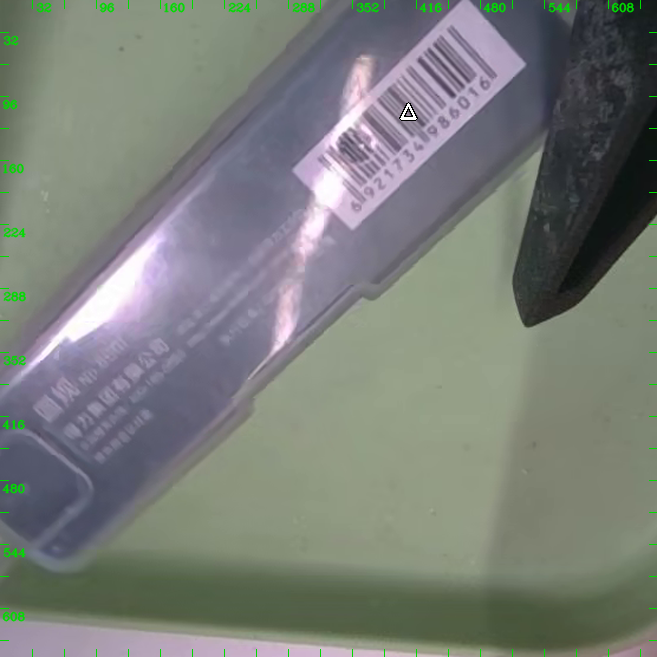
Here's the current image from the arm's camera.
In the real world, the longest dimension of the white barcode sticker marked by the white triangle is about 1.4 inches.
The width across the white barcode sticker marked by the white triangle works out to 0.5 inches.
